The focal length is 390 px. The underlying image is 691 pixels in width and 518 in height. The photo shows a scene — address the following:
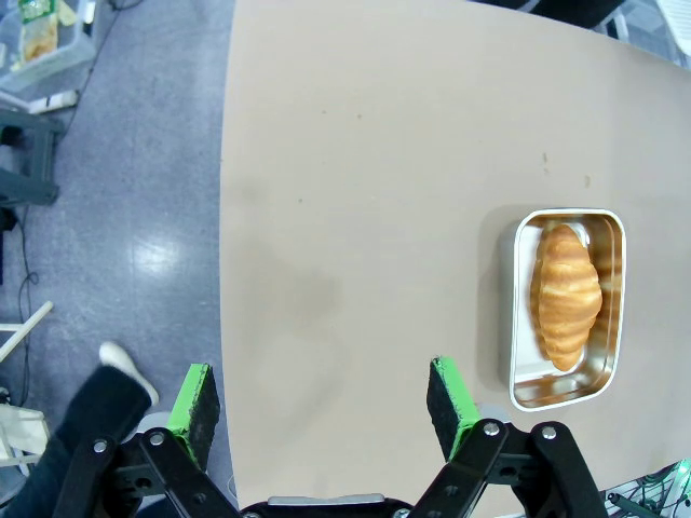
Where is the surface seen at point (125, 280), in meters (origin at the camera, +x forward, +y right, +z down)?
(1.221, -0.729, 0.043)

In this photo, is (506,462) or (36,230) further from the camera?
(36,230)

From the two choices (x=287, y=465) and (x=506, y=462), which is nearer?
(x=506, y=462)

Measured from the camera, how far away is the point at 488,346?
370 millimetres

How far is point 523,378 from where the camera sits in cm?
37.1

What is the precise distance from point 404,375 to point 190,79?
1198mm

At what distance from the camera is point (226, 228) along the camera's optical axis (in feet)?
1.173

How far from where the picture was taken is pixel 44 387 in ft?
4.200

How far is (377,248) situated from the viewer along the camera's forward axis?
35.9 centimetres

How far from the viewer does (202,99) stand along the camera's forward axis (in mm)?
1151

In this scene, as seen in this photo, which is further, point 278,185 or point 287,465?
point 287,465

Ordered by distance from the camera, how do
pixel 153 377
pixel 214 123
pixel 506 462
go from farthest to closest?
pixel 153 377 → pixel 214 123 → pixel 506 462

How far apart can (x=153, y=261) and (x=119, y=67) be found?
728mm

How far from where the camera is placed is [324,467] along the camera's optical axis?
38.5 cm

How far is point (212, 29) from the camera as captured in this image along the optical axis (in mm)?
1120

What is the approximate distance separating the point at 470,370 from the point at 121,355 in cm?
128.2

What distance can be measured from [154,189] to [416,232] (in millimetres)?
1090

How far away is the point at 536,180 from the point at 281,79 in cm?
26.9

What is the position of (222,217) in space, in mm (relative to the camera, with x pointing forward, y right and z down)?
(357, -107, -47)

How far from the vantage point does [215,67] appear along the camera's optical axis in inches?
44.74

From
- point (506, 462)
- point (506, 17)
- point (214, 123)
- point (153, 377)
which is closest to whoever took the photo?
point (506, 462)

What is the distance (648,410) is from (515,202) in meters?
0.353

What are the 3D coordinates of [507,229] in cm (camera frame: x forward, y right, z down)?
(35.8, 16.7, -3.7)
